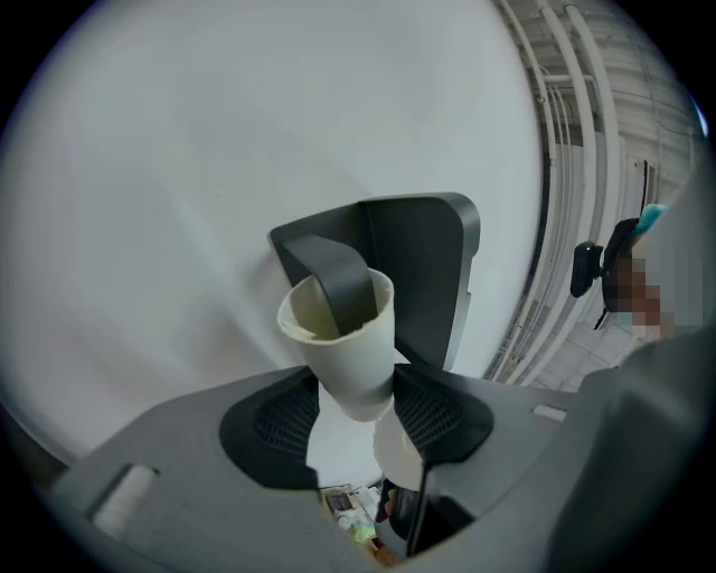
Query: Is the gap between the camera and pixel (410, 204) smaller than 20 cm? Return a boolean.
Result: true
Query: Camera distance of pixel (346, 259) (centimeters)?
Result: 7.3 cm from the camera.
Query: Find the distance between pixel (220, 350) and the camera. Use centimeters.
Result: Looks like 12.2 cm.
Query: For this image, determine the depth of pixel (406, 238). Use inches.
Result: Approximately 4.6 in.
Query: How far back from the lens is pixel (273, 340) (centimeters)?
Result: Estimated at 14.8 cm.
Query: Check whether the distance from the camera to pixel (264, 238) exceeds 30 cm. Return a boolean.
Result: false
